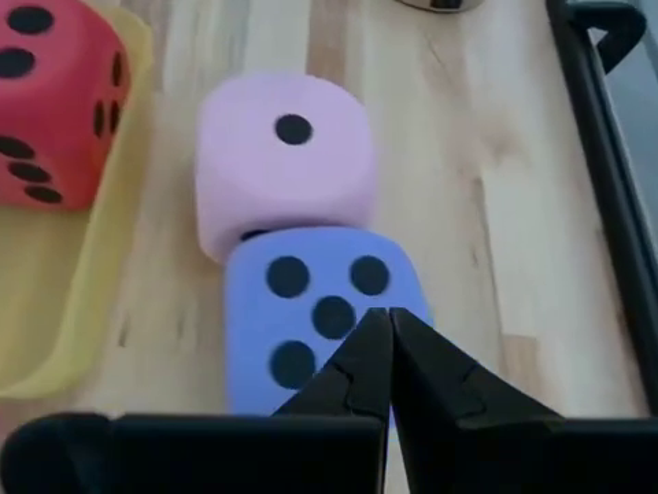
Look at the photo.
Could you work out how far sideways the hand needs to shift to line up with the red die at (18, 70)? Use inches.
left 6 in
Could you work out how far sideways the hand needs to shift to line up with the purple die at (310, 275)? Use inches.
left 1 in
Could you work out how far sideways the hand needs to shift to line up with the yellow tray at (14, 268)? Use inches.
left 7 in
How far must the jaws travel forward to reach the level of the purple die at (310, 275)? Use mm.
62 mm
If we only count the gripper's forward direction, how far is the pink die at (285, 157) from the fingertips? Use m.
0.10 m
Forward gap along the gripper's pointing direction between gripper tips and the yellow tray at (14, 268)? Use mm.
108 mm
